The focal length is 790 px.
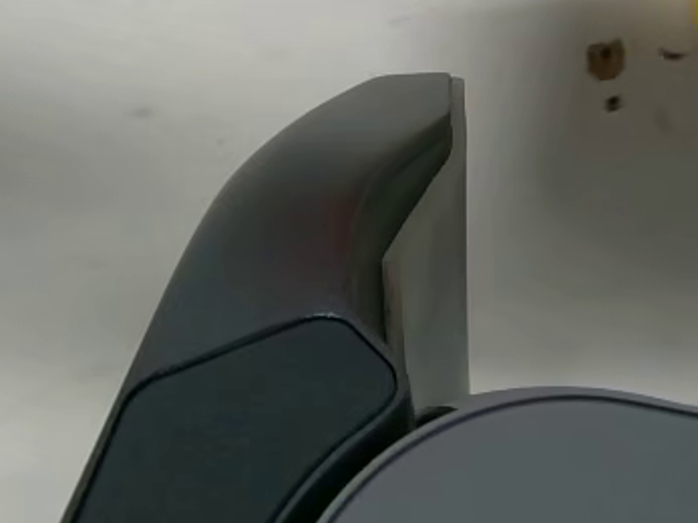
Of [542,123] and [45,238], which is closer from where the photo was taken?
[542,123]

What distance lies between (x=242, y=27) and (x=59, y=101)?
6.5cm

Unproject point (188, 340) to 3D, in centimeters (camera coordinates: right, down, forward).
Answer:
(-1.5, 0.7, 7.9)

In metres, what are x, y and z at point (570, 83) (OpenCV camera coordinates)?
(0.061, -0.049, 0.210)

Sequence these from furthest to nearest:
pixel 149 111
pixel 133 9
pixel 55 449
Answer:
pixel 55 449 → pixel 149 111 → pixel 133 9

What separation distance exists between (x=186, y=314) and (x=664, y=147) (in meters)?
0.18

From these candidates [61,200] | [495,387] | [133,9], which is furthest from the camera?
[495,387]

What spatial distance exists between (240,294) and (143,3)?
156 millimetres

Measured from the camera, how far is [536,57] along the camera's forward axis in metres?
0.21

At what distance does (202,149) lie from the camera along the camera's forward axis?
24.6 cm

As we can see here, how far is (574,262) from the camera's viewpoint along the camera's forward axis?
0.26 m

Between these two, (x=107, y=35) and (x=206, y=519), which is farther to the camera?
(x=107, y=35)

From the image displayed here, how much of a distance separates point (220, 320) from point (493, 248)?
0.19 m

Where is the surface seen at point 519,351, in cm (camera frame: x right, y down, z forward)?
(6.4, 3.3, 29.0)

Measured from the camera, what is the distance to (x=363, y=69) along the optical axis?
8.53 inches

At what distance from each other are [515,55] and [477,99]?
1.8 centimetres

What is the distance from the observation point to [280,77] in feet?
0.73

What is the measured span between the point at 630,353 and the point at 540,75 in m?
0.12

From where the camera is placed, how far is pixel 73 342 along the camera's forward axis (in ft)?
1.06

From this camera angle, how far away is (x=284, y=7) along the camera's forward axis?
0.680 feet

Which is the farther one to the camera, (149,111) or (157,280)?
(157,280)

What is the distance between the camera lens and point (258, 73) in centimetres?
22.3

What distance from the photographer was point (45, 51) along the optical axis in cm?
22.8
